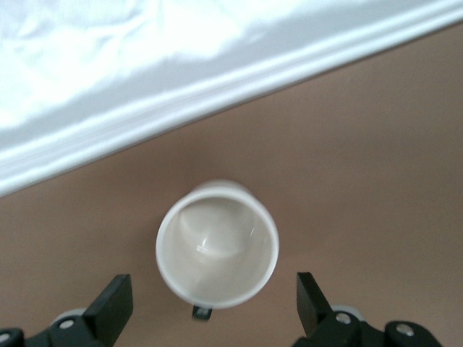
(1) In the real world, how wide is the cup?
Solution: Probably around 11.1 cm.
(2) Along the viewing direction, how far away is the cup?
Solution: It's about 29.6 cm away.
